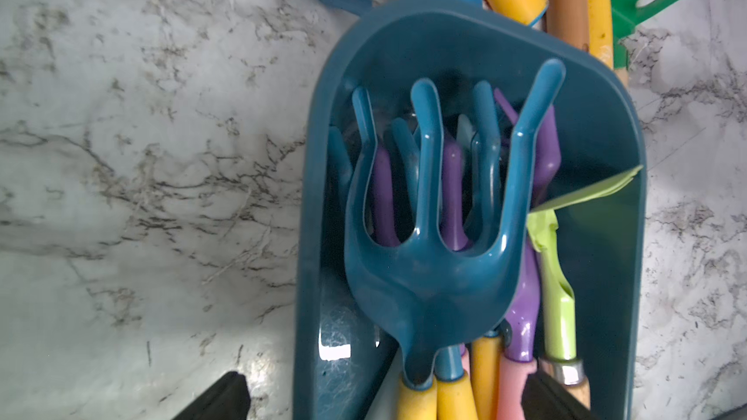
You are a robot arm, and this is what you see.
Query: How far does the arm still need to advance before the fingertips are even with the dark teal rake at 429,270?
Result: About 3.2 cm
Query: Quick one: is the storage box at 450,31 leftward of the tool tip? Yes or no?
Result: No
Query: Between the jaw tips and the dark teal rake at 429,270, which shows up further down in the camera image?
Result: The jaw tips
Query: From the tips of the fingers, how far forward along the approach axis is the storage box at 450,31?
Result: About 5.8 cm
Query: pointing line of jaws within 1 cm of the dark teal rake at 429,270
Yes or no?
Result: No
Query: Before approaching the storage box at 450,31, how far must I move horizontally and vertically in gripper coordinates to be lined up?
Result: Right by 2.5 cm, then up by 9.7 cm
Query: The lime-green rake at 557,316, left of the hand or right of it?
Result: Right
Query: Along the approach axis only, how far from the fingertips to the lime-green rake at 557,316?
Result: About 3.9 cm
